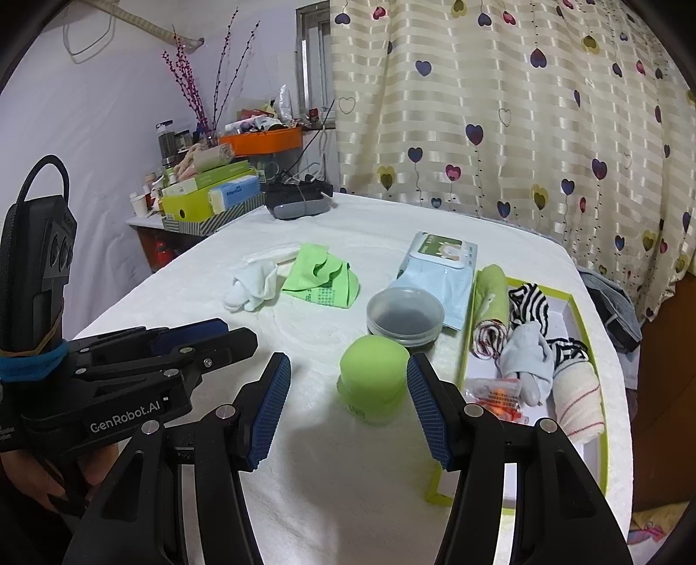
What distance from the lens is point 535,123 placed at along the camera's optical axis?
19.12 inches

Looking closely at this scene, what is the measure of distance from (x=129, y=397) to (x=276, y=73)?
1104 millimetres

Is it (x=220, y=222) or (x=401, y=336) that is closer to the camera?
(x=401, y=336)

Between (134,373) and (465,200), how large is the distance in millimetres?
847

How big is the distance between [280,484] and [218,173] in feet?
2.40

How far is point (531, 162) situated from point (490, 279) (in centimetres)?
58.0

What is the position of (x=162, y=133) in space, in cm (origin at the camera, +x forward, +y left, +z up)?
(82.3, 81.3, 70.0)

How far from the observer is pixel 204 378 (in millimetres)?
240

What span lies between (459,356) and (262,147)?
832 mm

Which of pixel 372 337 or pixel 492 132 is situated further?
pixel 492 132

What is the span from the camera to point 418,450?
0.18m

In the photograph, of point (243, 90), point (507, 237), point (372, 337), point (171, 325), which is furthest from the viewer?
point (243, 90)

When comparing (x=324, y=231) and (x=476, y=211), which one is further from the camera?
(x=476, y=211)

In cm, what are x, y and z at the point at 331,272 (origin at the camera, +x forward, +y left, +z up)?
(32.1, 1.7, 2.3)

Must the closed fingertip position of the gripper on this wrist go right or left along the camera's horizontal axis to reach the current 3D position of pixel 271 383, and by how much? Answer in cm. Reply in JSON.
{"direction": "left", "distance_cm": 2.9}

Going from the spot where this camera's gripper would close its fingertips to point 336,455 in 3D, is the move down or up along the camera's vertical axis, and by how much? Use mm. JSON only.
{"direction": "down", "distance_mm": 92}

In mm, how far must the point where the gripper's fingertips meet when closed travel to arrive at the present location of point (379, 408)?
76

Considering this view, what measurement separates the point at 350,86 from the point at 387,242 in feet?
1.59

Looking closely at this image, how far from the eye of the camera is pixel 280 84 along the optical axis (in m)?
0.76

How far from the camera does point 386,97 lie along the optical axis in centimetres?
60.7

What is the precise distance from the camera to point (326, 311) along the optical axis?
0.32 metres

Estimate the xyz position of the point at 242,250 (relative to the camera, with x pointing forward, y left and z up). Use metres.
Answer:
(0.467, 0.192, 0.076)

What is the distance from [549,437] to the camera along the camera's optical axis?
0.05m

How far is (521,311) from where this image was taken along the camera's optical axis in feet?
0.83

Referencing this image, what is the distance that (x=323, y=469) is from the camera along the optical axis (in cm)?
17.1

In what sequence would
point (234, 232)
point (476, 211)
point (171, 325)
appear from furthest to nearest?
point (476, 211) > point (234, 232) > point (171, 325)

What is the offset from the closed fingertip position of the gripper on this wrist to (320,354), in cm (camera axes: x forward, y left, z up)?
(13.9, 2.8, -2.8)
